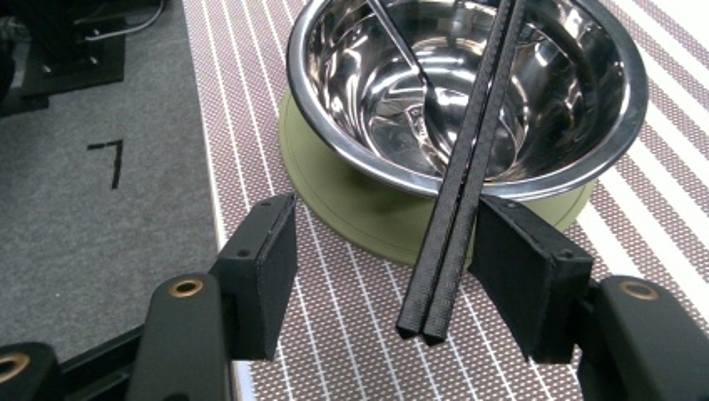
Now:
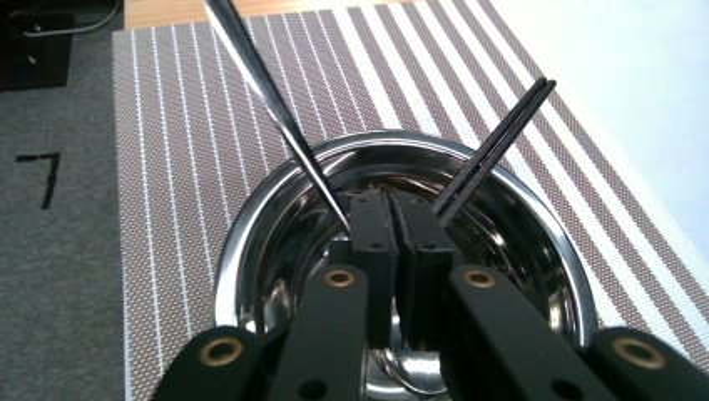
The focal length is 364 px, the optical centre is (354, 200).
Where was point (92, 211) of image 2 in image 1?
[154, 188]
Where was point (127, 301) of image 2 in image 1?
[211, 133]
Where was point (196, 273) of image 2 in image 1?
[266, 110]
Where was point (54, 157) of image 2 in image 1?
[118, 144]
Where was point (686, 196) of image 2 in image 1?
out of view
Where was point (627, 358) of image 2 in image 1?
on the gripper
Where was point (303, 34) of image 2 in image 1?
out of view
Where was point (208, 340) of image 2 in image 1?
on the gripper
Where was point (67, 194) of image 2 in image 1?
[131, 175]
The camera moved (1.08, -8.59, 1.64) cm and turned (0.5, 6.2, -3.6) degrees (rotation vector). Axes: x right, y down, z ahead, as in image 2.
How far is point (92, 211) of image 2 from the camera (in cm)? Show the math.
Match in image 1: (154, 188)
Lens distortion: small
Without the rotation = (154, 188) rotated by (-0.5, -6.2, 3.6) degrees = (101, 176)
Disparity in y = 176 − 211 = -35 px
Pixels from centre = 176 − 200 = -24 px
Depth = (focal length × move down − pixels from centre × move ahead) / disparity = (364 × (-8.59) − (-24) × 1.64) / (-35) = (-3126.76 − (-39.36)) / (-35) = -3087.4 / (-35) = 88.2 cm
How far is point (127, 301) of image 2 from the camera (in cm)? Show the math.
Match in image 1: (211, 133)
Lens distortion: small
Without the rotation = (211, 133) rotated by (-0.5, -6.2, 3.6) degrees = (168, 122)
Disparity in y = 122 − 301 = -179 px
Pixels from centre = 122 − 200 = -78 px
Depth = (focal length × move down − pixels from centre × move ahead) / disparity = (364 × (-8.59) − (-78) × 1.64) / (-179) = (-3126.76 − (-127.92)) / (-179) = -2998.84 / (-179) = 16.8 cm
